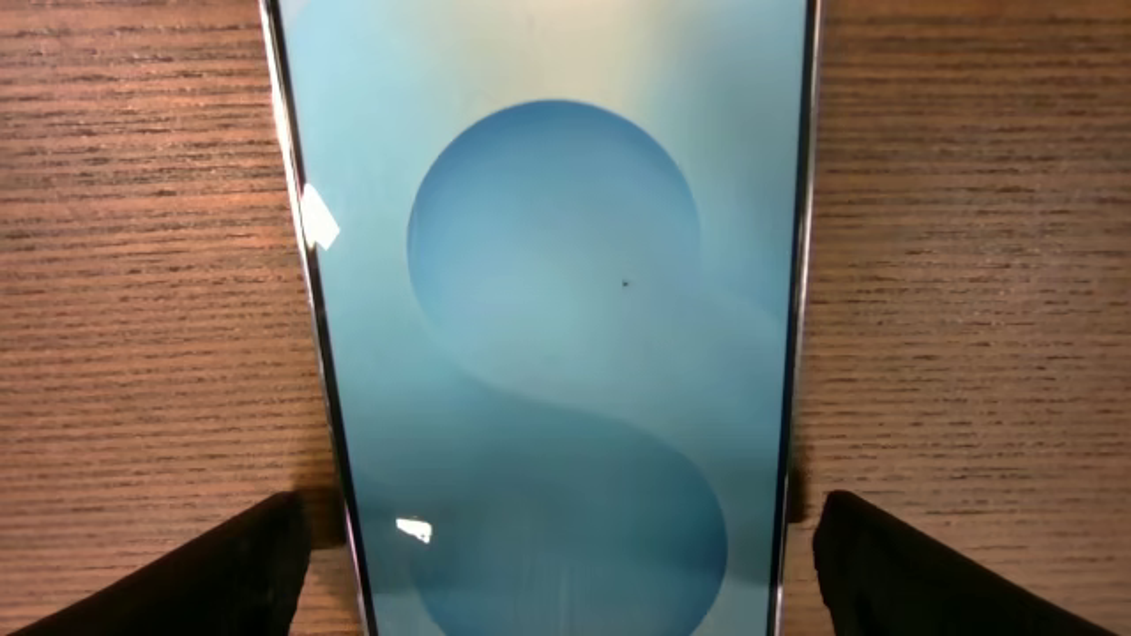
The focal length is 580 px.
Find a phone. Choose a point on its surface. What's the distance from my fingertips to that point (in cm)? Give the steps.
Where the fingertips would meet: pixel (561, 522), depth ≈ 9.5 cm
Phone: pixel (548, 152), depth ≈ 7.8 cm
Forward = object depth − fingertip depth = 7.8 − 9.5 = -1.7 cm
Right of the fingertips ≈ -0.2 cm
Down from the fingertips ≈ -5.6 cm
Straight-line distance = √(forward² + right² + down²) = √((-1.7)² + (-0.2)² + (-5.6)²) = 5.9 cm
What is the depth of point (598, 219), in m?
0.082
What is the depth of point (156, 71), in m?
0.080
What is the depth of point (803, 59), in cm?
7.9
